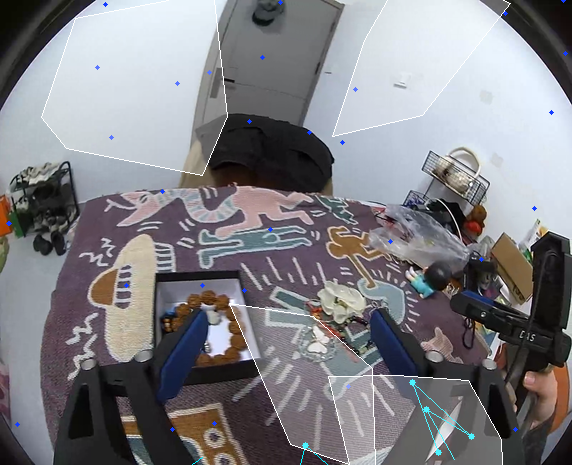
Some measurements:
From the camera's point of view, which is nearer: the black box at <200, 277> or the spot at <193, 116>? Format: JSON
{"answer": "black box at <200, 277>"}
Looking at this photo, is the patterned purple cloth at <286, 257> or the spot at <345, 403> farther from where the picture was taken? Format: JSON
{"answer": "patterned purple cloth at <286, 257>"}
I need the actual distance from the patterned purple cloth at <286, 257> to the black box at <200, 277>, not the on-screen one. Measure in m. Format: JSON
{"answer_m": 0.180}
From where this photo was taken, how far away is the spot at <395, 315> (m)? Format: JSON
{"answer_m": 0.351}
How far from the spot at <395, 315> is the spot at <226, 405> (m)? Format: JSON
{"answer_m": 0.312}
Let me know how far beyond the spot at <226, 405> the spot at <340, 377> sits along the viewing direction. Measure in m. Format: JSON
{"answer_m": 0.059}
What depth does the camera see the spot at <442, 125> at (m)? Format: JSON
{"answer_m": 0.707}
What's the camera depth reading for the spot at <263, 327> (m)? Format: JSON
{"answer_m": 0.274}
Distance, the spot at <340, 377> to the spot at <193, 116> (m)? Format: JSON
{"answer_m": 1.688}
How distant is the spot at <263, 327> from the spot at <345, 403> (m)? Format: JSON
{"answer_m": 0.147}
